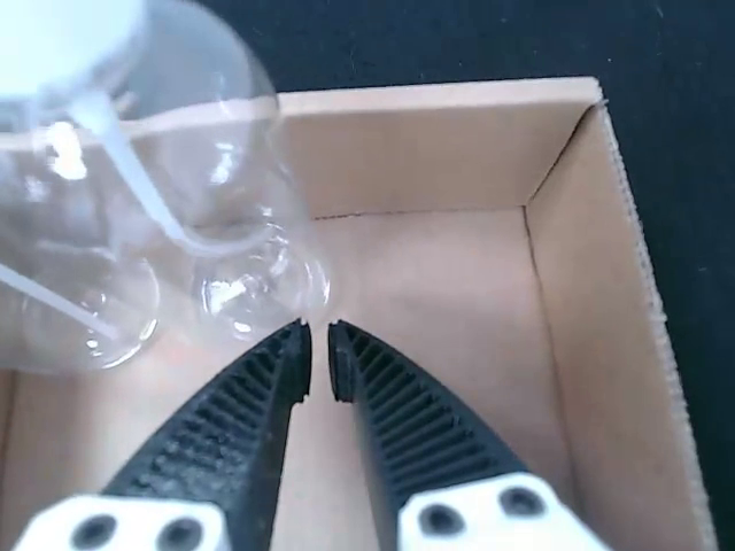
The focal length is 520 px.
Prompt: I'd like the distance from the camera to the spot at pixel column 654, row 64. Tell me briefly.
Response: Looking through the camera, the spot at pixel column 654, row 64 is about 174 millimetres away.

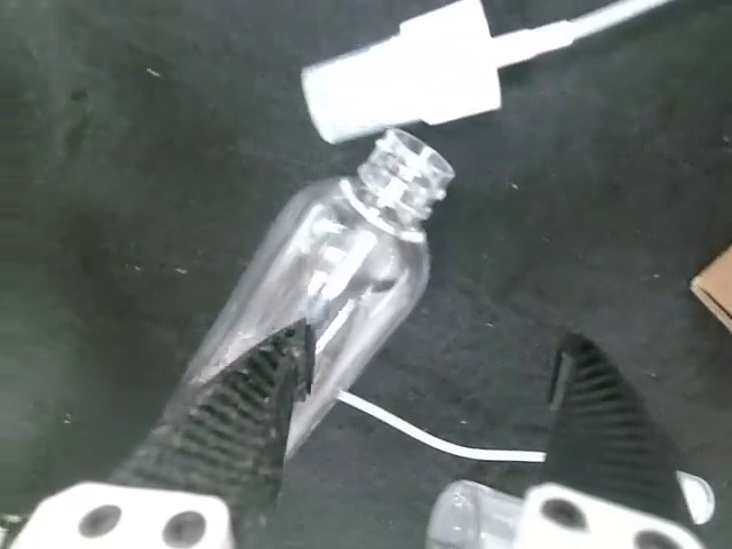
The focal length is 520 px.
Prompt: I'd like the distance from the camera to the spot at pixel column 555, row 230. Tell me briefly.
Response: Looking through the camera, the spot at pixel column 555, row 230 is about 145 millimetres away.

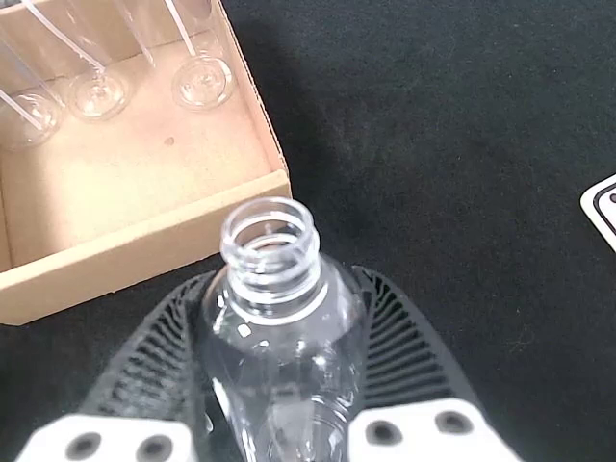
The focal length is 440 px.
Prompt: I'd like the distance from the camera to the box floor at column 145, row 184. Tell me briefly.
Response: Looking through the camera, the box floor at column 145, row 184 is about 245 millimetres away.

